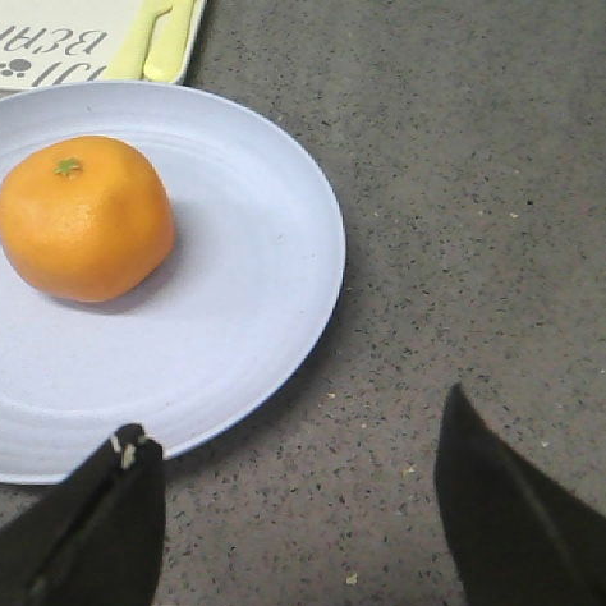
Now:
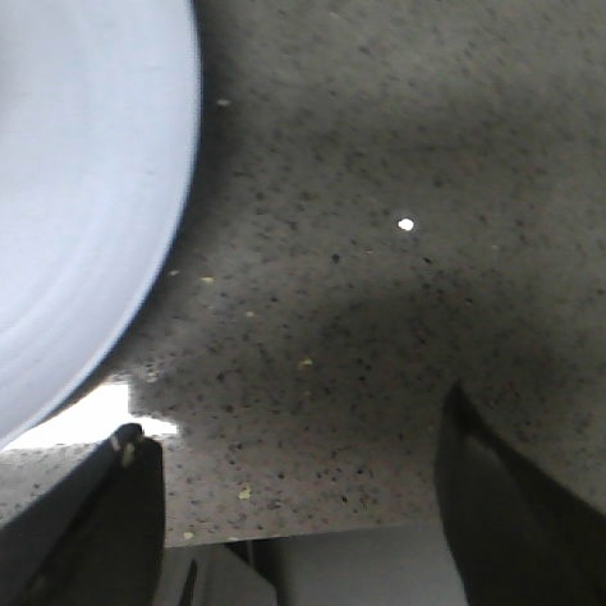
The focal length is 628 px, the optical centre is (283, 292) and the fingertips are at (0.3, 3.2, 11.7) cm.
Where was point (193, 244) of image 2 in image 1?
[322, 371]
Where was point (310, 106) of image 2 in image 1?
[409, 297]
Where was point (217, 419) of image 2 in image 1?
[332, 507]
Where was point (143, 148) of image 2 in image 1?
[299, 296]
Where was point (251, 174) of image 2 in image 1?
[367, 332]
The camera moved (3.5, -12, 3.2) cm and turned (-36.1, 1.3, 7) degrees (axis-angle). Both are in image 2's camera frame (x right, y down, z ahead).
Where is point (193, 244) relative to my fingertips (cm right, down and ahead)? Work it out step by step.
Match in image 1: (322, 371)
Lens distortion: small
With the camera's turn undone = (322, 371) rotated by (36.1, -1.3, -7) degrees = (295, -59)
Disparity in y = -59 − 244 = -303 px
Pixels from centre = -59 − 292 = -351 px
Depth = (focal length × move down − pixels from centre × move ahead) ÷ disparity = (628 × (-12) − (-351) × 3.2) ÷ (-303) = (-7536 − (-1123.2)) ÷ (-303) = -6412.8 ÷ (-303) = 21.2 cm
Right of the camera = (x − centre x) × depth ÷ focal length = (193 − 283) × 21.2 ÷ 628 = -3.0 cm
Down from the camera = (y − centre y) × depth ÷ focal length = (244 − 292) × 21.2 ÷ 628 = -1.6 cm
From the fingertips = (right, down, depth) − fingertips = (-3.0, -1.6, 21.2) − (0.3, 3.2, 11.7) = (-3.3, -4.8, 9.5) cm
Between the fingers? no
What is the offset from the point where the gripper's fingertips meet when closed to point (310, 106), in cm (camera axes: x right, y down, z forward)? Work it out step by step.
Match in image 1: (409, 297)
Lens distortion: small
With the camera's turn undone = (409, 297) rotated by (36.1, -1.3, -7) degrees = (393, -177)
Disparity in y = -177 − 106 = -283 px
Pixels from centre = -177 − 292 = -469 px
Depth = (focal length × move down − pixels from centre × move ahead) ÷ disparity = (628 × (-12) − (-469) × 3.2) ÷ (-283) = (-7536 − (-1500.8)) ÷ (-283) = -6035.2 ÷ (-283) = 21.3 cm
Right of the camera = (x − centre x) × depth ÷ focal length = (310 − 283) × 21.3 ÷ 628 = 0.9 cm
Down from the camera = (y − centre y) × depth ÷ focal length = (106 − 292) × 21.3 ÷ 628 = -6.3 cm
From the fingertips = (right, down, depth) − fingertips = (0.9, -6.3, 21.3) − (0.3, 3.2, 11.7) = (0.6, -9.5, 9.6) cm
Between the fingers? no
